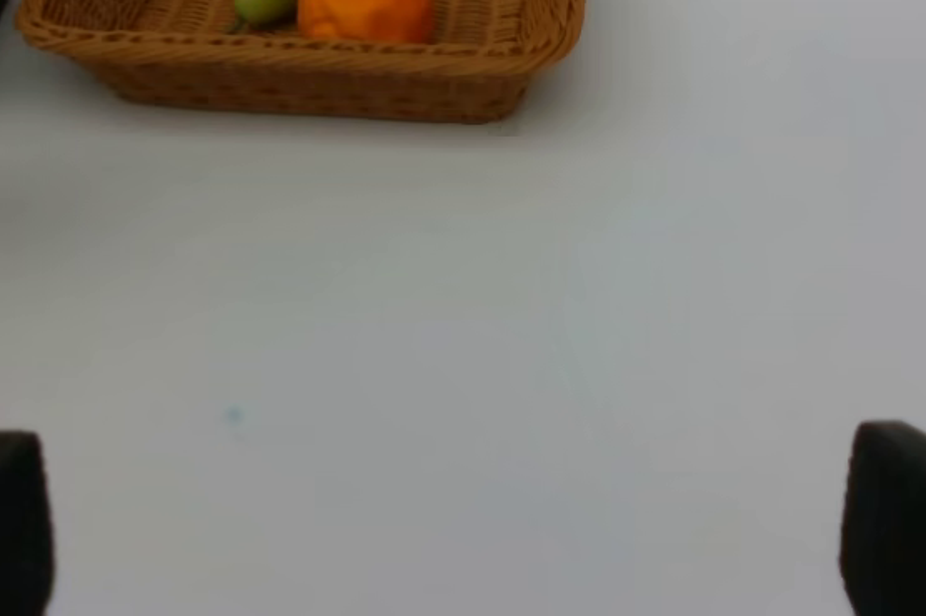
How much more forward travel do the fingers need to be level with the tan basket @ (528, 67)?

Approx. 38.7 cm.

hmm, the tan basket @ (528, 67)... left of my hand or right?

Right.

